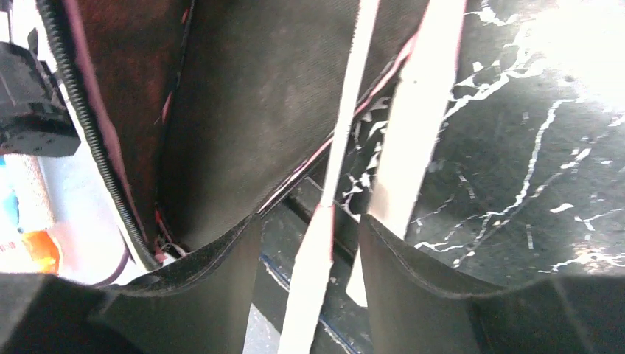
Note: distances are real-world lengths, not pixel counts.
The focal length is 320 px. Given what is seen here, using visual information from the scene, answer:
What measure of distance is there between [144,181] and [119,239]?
1.044ft

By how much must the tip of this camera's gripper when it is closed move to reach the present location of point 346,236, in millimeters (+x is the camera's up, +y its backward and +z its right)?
(-23, -98, 28)

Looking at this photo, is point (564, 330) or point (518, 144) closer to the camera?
point (564, 330)

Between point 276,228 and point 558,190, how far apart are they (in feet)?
0.671

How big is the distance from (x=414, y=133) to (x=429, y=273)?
0.095 meters

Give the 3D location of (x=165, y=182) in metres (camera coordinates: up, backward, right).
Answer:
(-0.002, -0.264, -0.123)

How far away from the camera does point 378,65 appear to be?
17.9cm

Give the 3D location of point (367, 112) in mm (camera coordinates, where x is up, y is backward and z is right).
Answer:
(45, -213, 36)

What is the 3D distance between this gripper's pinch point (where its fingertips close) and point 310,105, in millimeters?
83

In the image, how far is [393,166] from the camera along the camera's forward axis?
0.173 meters

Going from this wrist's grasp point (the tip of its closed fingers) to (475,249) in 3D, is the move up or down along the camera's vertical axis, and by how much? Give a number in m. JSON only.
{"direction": "down", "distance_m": 0.023}

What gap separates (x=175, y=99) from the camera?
0.236 meters

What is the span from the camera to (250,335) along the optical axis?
1.108 ft

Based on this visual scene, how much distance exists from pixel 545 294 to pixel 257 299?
31.3 cm

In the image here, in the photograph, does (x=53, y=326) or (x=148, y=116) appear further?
(x=148, y=116)

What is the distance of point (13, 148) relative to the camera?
0.252 meters

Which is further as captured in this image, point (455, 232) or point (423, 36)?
point (455, 232)

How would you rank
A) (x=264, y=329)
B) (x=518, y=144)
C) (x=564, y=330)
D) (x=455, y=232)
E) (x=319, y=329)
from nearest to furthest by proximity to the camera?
(x=564, y=330)
(x=518, y=144)
(x=455, y=232)
(x=319, y=329)
(x=264, y=329)

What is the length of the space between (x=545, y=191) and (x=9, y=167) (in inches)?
30.43

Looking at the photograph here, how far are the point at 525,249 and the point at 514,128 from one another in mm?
70

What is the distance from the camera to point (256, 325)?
1.075ft

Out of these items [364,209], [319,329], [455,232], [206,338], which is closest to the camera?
[206,338]

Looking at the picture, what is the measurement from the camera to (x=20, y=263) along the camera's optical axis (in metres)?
0.552

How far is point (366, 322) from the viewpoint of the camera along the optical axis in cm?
25.7

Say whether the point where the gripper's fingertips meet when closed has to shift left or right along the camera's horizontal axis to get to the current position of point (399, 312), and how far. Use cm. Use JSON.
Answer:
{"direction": "right", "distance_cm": 2.3}

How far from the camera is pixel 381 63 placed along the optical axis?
0.586ft

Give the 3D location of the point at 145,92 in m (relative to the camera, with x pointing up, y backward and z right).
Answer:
(0.046, -0.164, -0.087)
